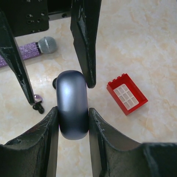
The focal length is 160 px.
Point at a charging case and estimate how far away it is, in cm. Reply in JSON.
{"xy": [72, 92], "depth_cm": 13.5}
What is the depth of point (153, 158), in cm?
3.2
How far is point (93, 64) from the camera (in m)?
0.144
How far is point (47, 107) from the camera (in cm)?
44.8
